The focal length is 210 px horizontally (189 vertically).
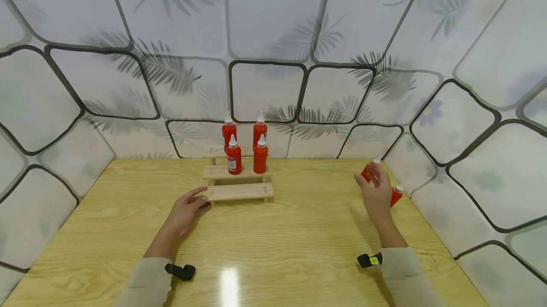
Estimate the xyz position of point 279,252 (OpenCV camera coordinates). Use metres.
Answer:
(0.017, 0.274, 0.508)

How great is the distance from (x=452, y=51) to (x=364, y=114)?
0.841ft

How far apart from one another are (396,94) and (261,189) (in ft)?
1.65

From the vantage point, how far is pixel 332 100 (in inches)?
23.16

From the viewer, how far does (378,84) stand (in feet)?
1.87

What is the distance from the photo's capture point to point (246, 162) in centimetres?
61.0

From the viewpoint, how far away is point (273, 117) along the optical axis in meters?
0.62

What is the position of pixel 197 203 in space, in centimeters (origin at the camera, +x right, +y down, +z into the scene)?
(-19.5, 14.5, 53.0)

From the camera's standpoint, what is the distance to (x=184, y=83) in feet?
1.67

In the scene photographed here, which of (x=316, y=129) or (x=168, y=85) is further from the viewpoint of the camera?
(x=316, y=129)

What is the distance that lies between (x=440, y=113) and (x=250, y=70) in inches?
20.70

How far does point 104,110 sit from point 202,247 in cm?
47.5

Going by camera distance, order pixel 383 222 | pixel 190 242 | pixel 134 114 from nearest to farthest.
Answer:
pixel 383 222 < pixel 190 242 < pixel 134 114

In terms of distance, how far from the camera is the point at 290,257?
1.644ft

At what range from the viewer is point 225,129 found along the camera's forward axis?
1.783 feet

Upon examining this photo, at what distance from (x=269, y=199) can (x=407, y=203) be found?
17.44 inches

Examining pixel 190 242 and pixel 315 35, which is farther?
pixel 190 242

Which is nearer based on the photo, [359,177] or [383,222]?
[383,222]

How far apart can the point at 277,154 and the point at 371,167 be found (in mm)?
321

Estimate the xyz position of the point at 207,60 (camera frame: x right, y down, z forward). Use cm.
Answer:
(-14.9, -23.6, 46.9)

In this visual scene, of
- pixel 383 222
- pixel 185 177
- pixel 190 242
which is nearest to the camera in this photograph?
pixel 383 222

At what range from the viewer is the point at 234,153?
53.5 centimetres

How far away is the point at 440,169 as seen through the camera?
555mm
